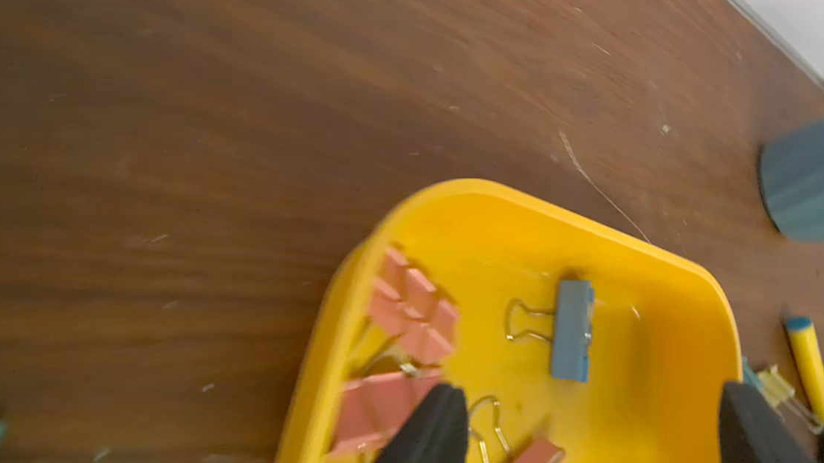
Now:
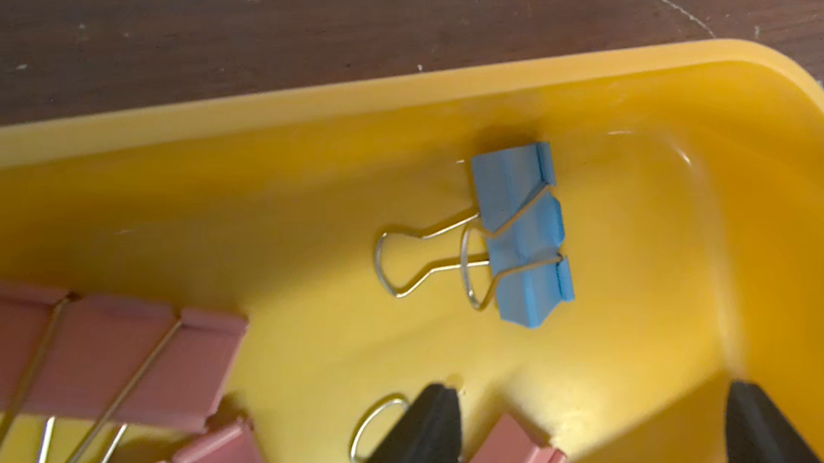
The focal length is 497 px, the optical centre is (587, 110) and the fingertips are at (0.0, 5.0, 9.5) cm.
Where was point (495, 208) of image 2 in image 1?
[564, 312]
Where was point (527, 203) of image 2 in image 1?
[579, 316]
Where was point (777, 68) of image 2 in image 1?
[712, 284]
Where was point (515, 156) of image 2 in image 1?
[582, 287]
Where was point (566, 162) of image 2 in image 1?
[599, 307]
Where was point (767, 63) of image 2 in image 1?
[709, 280]
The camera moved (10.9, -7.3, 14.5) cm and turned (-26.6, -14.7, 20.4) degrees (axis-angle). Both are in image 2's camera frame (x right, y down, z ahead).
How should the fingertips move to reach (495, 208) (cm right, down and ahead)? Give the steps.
Match in image 1: (564, 312)
Lens distortion: small
Without the rotation = (564, 312) rotated by (26.6, 14.7, -20.4) degrees = (719, 50)
Shift in x = 719 - 495 = 224 px
Pixels from centre = 719 - 587 = 132 px
Depth = (focal length * move right - pixels from centre * move ahead) / shift = (497 * 10.9 - 132 * 14.5) / 224 = (5417.3 - 1914) / 224 = 3503.3 / 224 = 15.6 cm
Right of the camera: about -2.9 cm
Down from the camera: about 2.9 cm
Offset = (right, down, depth) - fingertips = (-2.9, 2.9, 15.6) - (0.0, 5.0, 9.5) = (-2.9, -2.1, 6.1) cm
Between the fingers? no
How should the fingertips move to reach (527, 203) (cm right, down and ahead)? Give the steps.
Match in image 1: (579, 316)
Lens distortion: small
Without the rotation = (579, 316) rotated by (26.6, 14.7, -20.4) degrees = (735, 49)
Shift in x = 735 - 527 = 208 px
Pixels from centre = 735 - 587 = 148 px
Depth = (focal length * move right - pixels from centre * move ahead) / shift = (497 * 10.9 - 148 * 14.5) / 208 = (5417.3 - 2146) / 208 = 3271.3 / 208 = 15.7 cm
Right of the camera: about -1.9 cm
Down from the camera: about 2.7 cm
Offset = (right, down, depth) - fingertips = (-1.9, 2.7, 15.7) - (0.0, 5.0, 9.5) = (-1.9, -2.3, 6.2) cm
Between the fingers? no
